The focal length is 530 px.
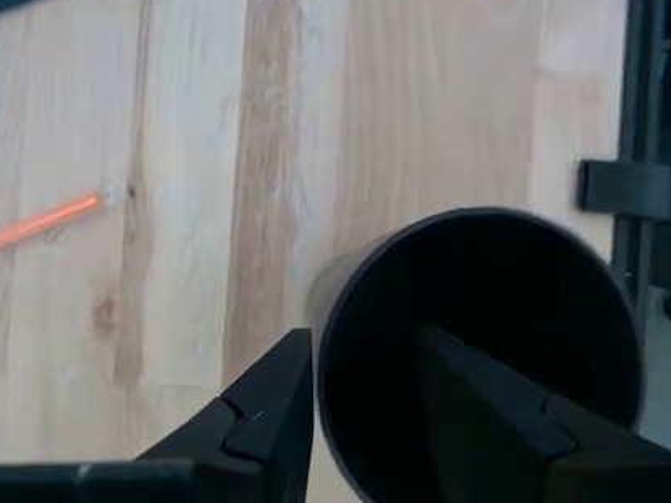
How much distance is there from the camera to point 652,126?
268 millimetres

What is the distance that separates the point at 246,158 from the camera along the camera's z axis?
9.34 inches

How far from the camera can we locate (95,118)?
22.7 centimetres

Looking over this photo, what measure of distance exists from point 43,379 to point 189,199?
0.331ft

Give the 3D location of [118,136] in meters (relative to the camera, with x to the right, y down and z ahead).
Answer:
(-0.095, -0.051, 0.229)

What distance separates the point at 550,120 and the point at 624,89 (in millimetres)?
42

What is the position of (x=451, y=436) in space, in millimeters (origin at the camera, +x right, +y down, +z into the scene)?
(19, 30, 86)

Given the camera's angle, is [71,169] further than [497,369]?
Yes

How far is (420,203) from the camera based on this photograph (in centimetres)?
25.1

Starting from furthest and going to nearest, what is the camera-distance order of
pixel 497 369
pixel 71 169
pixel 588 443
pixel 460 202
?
pixel 460 202 → pixel 71 169 → pixel 497 369 → pixel 588 443

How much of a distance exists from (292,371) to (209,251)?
0.528 ft

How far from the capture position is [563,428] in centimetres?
6.5

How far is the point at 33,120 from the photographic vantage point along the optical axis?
22.3 cm

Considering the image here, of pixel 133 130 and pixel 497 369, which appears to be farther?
pixel 133 130

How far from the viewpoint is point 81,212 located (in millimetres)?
226

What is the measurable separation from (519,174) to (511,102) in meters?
0.035

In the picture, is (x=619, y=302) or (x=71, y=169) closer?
(x=619, y=302)

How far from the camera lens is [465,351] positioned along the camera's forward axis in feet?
0.303

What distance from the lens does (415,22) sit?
249 millimetres

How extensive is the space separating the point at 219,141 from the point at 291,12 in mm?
68

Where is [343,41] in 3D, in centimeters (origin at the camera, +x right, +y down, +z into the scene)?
(0.3, -9.7, 24.4)

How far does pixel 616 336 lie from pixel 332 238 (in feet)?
0.442

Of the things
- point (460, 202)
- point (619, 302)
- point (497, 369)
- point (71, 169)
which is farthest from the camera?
point (460, 202)
